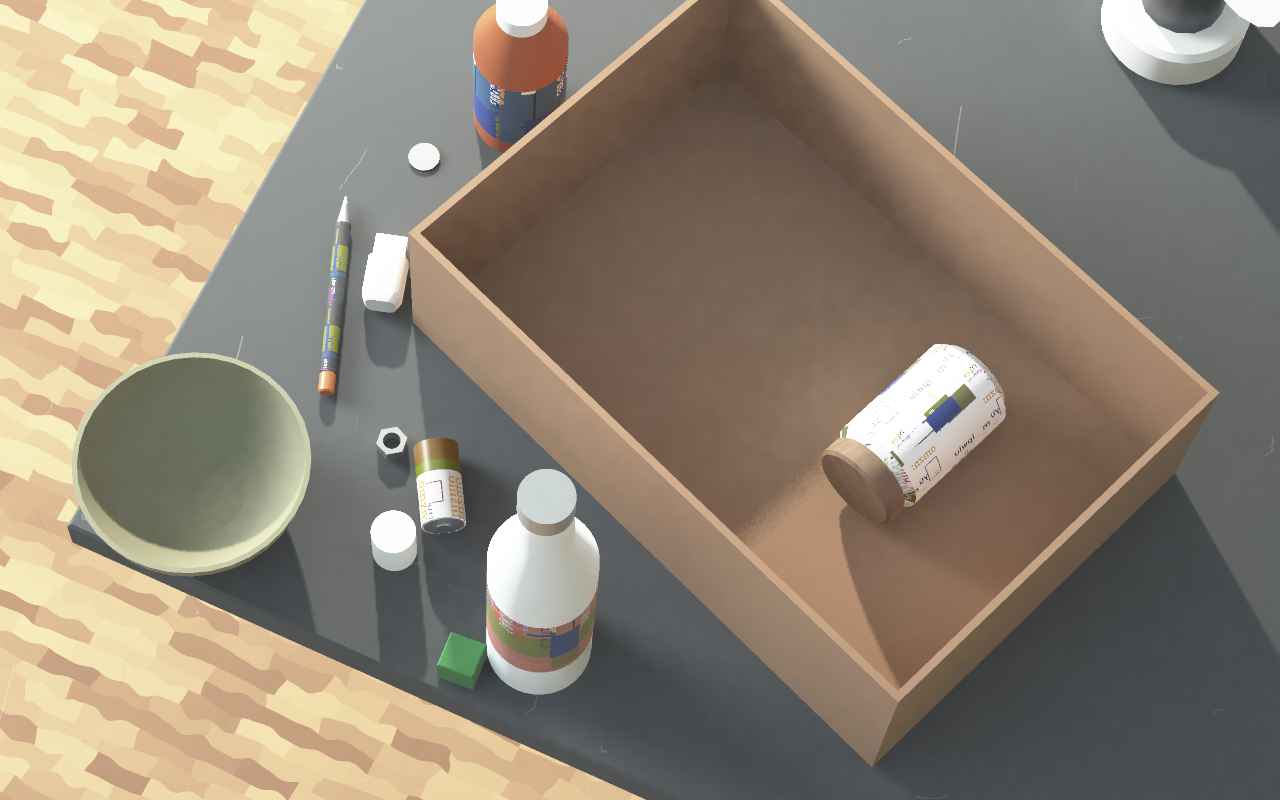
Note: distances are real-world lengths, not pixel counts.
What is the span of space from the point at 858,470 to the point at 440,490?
0.239 metres

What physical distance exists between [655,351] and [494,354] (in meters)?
0.119

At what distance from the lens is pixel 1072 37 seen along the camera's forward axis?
1938mm

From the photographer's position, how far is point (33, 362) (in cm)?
277.7

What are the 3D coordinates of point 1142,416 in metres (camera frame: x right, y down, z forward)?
(0.292, 0.010, 1.795)

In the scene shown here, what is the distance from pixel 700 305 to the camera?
184.9 cm

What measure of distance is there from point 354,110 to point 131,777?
3.039 ft

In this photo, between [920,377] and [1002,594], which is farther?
[920,377]

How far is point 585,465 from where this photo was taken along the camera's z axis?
1771mm

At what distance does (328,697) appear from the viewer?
266.6cm

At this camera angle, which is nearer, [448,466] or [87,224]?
[448,466]

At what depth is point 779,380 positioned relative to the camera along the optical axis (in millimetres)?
1832

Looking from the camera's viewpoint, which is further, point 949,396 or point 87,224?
point 87,224

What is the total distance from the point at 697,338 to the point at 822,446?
100mm

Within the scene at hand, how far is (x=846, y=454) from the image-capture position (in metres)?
1.757

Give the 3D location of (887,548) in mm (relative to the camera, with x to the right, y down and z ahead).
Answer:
(144, 86, 1793)

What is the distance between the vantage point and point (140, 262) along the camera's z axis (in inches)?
111.08

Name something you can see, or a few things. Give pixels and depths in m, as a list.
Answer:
- bottle (541, 588): 1.610 m
